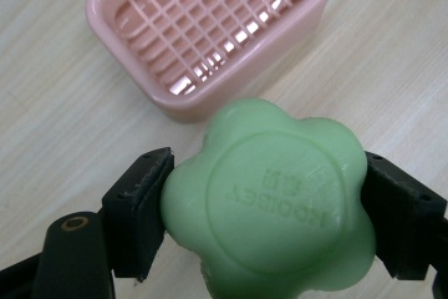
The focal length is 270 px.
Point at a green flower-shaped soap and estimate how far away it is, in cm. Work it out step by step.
Position in the image: (270, 206)
Edge pixels: (162, 210), (361, 189)
Apparent span = √((361 − 162)² + (210 − 189)²) = 200 px
Real span ≈ 5.8 cm
Depth = focal length × real span / apparent span = 270 × 5.8 / 200 = 7.8 cm
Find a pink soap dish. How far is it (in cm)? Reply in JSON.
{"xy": [200, 42], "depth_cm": 16.2}
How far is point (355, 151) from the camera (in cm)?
7.9
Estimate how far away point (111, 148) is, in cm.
16.7
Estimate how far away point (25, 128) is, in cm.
16.8
